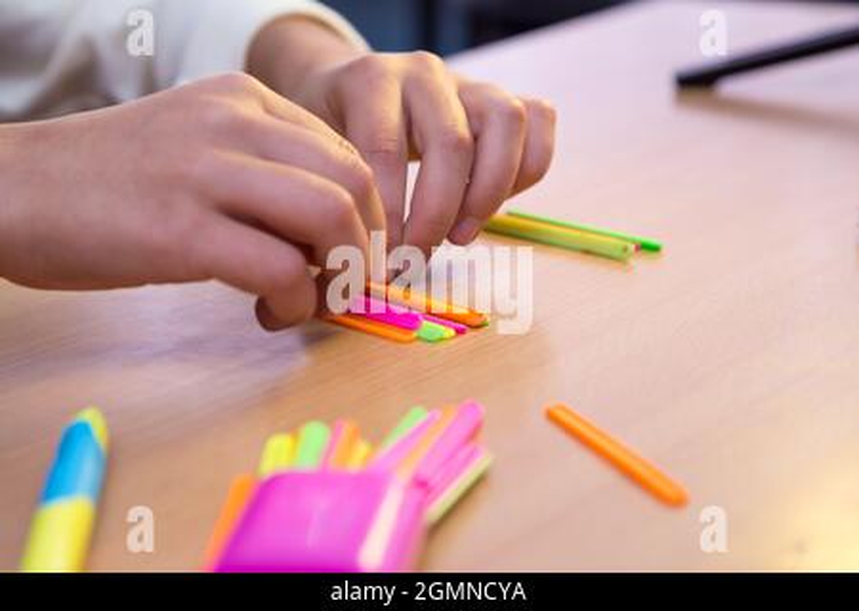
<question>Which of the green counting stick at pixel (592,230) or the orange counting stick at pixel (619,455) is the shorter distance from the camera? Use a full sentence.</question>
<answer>Comparing the green counting stick at pixel (592,230) and the orange counting stick at pixel (619,455), the smaller distance from the camera belongs to the orange counting stick.</answer>
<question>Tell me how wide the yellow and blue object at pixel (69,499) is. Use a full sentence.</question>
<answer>The physical width of the yellow and blue object at pixel (69,499) comes out to 1.5 centimeters.</answer>
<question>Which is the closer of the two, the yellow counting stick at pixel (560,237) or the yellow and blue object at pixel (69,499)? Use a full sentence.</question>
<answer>Depth-wise, of the yellow counting stick at pixel (560,237) and the yellow and blue object at pixel (69,499), the nearer is the yellow and blue object.</answer>
